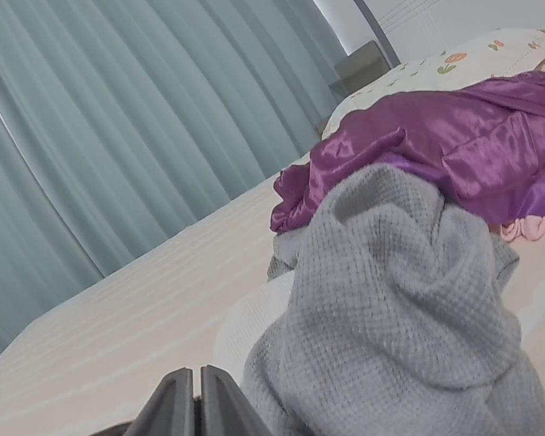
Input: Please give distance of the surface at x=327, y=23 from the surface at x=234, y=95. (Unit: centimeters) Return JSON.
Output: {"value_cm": 70.9}
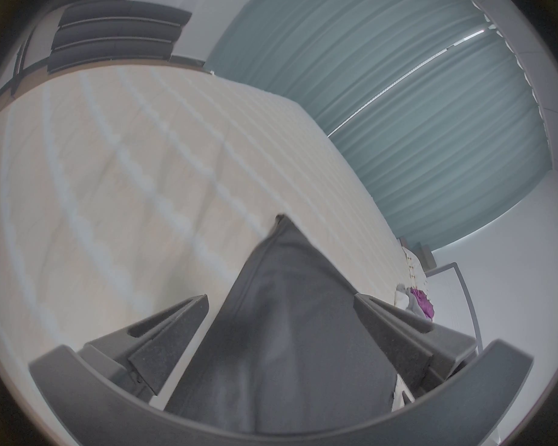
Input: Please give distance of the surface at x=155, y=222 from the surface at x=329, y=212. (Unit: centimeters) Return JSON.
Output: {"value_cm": 36.9}
